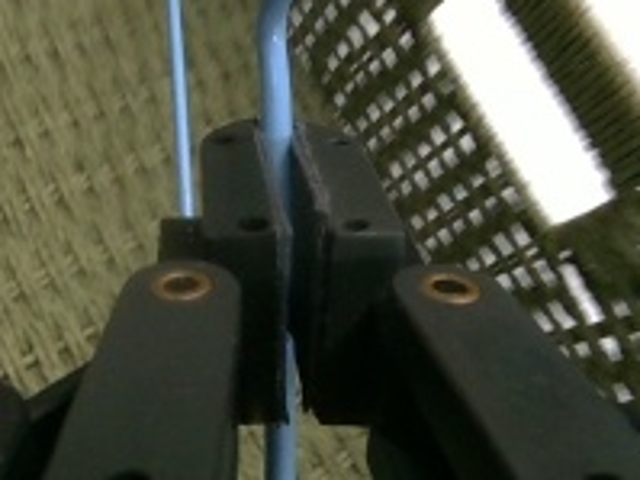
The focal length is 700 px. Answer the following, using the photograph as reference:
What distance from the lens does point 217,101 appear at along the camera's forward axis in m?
0.27

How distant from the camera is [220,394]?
0.06 metres

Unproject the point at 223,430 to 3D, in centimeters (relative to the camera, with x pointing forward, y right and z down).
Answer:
(5.9, -0.8, 1.6)

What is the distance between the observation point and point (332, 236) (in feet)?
0.29

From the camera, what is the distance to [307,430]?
0.24 metres

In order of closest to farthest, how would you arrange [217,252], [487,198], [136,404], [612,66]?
1. [136,404]
2. [217,252]
3. [612,66]
4. [487,198]

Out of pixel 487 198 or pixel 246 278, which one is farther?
pixel 487 198

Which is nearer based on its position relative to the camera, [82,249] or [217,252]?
[217,252]

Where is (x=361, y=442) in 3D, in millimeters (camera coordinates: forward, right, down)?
(249, 14, 72)

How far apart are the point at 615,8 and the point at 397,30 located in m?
0.25

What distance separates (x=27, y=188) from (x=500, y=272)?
0.16 m

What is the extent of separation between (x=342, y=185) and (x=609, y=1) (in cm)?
40.4

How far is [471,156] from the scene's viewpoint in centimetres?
24.2

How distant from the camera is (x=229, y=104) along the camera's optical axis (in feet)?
0.91

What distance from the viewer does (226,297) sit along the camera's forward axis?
7.7cm

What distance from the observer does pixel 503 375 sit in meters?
0.07

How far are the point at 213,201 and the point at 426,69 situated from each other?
16.8 cm
